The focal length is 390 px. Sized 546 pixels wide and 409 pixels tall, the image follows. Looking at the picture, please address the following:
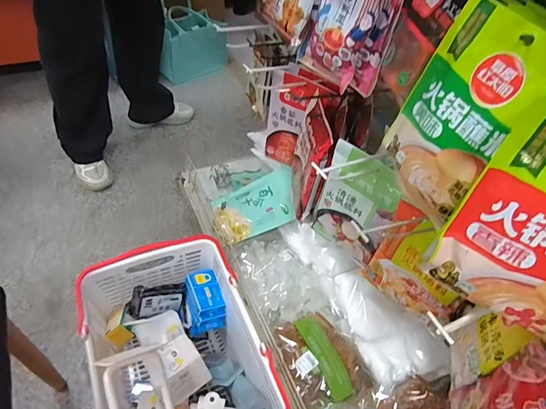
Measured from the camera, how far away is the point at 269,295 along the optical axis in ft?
2.710

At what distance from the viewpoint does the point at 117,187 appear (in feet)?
4.144

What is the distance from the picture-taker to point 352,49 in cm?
51.7

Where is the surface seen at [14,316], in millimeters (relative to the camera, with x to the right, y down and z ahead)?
(-621, 268, 917)

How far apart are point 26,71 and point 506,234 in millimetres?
1686

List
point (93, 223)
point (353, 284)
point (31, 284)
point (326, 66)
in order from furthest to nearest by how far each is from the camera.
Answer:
point (93, 223) → point (31, 284) → point (353, 284) → point (326, 66)

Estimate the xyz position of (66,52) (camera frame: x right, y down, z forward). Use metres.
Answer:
(-0.541, -0.398, 1.003)

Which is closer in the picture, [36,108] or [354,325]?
[354,325]

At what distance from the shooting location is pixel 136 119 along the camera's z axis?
1.390 meters

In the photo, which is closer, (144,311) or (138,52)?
(144,311)

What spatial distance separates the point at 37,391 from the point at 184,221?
22.43 inches

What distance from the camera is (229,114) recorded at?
1525mm

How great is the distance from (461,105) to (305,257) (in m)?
0.582

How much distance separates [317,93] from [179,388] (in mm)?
623

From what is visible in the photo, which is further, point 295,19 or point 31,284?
point 31,284

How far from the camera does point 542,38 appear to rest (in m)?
0.346

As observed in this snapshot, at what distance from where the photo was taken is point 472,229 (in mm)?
357

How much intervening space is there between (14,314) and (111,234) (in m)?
0.306

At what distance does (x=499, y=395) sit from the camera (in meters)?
0.514

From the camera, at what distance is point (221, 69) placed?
1.698 metres

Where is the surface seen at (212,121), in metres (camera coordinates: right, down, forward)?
(-0.235, -0.323, 1.510)

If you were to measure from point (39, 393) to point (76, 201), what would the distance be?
557 millimetres

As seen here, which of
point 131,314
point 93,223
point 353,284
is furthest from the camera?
point 93,223
